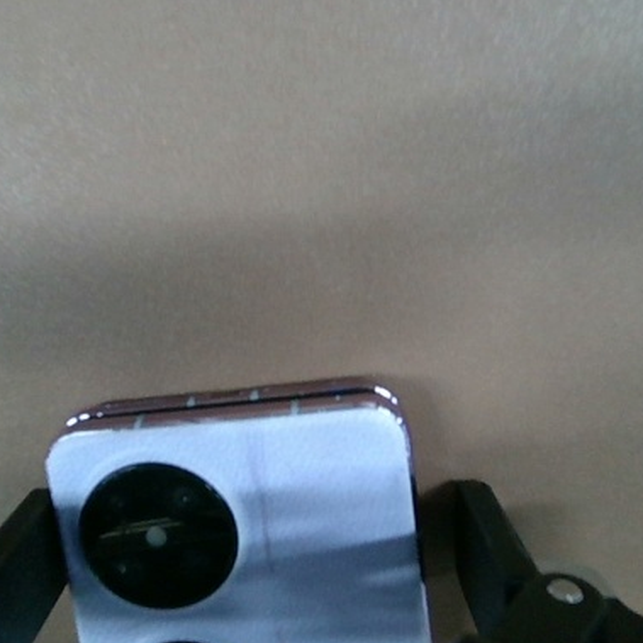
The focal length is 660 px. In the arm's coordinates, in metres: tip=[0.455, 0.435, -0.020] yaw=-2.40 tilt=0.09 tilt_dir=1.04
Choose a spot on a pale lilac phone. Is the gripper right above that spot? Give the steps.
Pale lilac phone: at (243, 503)
Going straight down, the gripper lands at: (262, 496)
Gap right in the picture ~ 0.001 m
Gap up in the picture ~ 0.016 m
Picture right, in the arm's axes = (cos(yaw), sin(yaw)) = (cos(-2.40), sin(-2.40)) = (-0.737, -0.675)
Picture up, in the arm's axes = (-sin(yaw), cos(yaw)) = (0.675, -0.737)
Move = gap right * picture right + gap up * picture up = 0.001 * (-0.737, -0.675) + 0.016 * (0.675, -0.737) = (0.010, -0.012) m
New position = tip + move = (0.455, 0.435) + (0.010, -0.012) = (0.465, 0.423) m
Distance to move = sqrt(0.010**2 + (-0.012)**2) = 0.016 m
Lined up (within 0.02 m)? 0.016 < 0.02, so yes
